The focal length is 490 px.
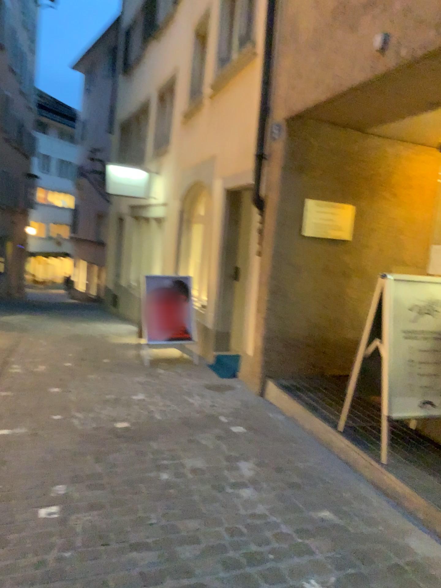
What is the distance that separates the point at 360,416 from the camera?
3719 mm

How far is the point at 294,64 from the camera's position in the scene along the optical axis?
14.0 ft

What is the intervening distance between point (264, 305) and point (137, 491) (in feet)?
7.06

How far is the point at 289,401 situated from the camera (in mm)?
4254

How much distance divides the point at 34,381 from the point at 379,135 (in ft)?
13.2

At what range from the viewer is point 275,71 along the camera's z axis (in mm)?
4566

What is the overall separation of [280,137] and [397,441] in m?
2.68

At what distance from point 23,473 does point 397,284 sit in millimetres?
2500

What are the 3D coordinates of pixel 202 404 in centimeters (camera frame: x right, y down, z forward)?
(-15, 101, 425)

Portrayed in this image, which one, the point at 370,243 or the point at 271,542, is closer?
the point at 271,542

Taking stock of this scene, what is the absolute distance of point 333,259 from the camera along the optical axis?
469 cm

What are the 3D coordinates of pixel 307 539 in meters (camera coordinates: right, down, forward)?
(0.42, 1.19, 2.31)

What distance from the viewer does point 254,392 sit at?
4.64 m

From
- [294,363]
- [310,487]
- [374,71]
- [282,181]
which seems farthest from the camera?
[294,363]

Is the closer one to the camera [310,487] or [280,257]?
[310,487]

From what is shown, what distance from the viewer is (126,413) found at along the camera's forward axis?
3.94 m

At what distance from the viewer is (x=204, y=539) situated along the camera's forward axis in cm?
226

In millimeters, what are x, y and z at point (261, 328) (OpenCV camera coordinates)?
(384, 372, 4465)

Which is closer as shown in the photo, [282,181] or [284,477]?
[284,477]

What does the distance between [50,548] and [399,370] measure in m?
2.18

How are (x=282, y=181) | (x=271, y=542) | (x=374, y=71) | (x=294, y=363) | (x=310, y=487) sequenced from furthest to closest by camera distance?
1. (x=294, y=363)
2. (x=282, y=181)
3. (x=374, y=71)
4. (x=310, y=487)
5. (x=271, y=542)

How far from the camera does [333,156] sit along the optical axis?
14.9ft

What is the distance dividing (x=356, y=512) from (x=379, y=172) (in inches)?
129
